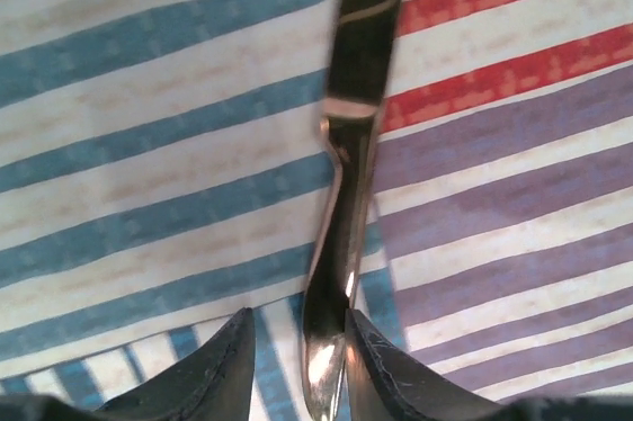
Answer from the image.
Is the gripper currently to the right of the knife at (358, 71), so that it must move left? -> no
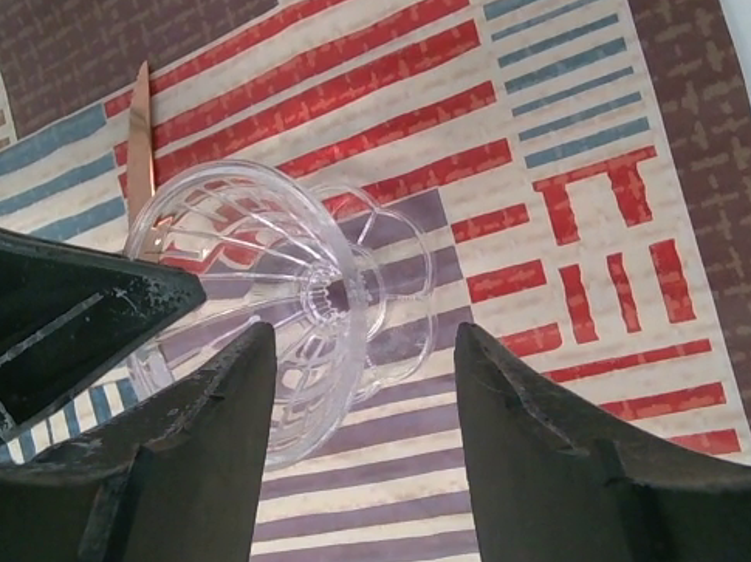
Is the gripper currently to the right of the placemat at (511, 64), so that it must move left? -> no
